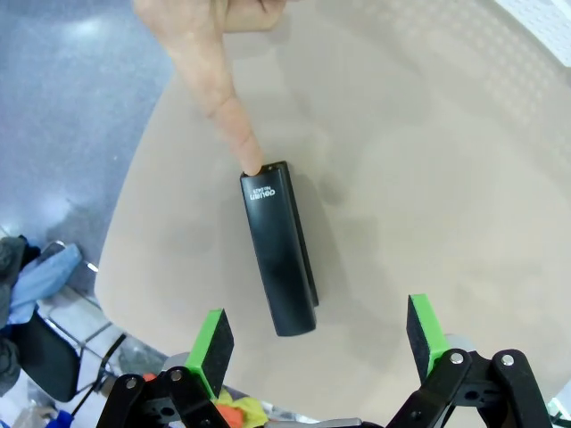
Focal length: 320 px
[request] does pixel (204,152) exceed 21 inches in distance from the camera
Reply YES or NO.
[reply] NO
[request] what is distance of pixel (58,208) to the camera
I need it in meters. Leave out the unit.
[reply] 1.259
